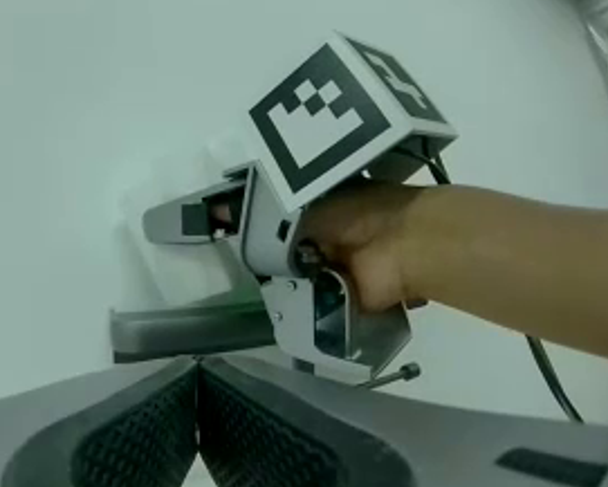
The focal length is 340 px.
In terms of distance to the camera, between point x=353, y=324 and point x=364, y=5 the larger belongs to point x=364, y=5.
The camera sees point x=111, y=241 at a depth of 266 millimeters.
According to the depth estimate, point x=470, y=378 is 529 millimeters from the camera.
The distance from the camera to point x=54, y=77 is 242 millimeters.
